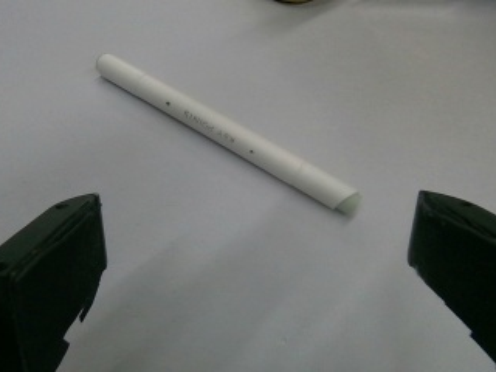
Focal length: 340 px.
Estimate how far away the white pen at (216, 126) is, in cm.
16.5
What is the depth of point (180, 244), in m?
0.133
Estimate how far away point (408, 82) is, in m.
0.211
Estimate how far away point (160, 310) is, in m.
0.118
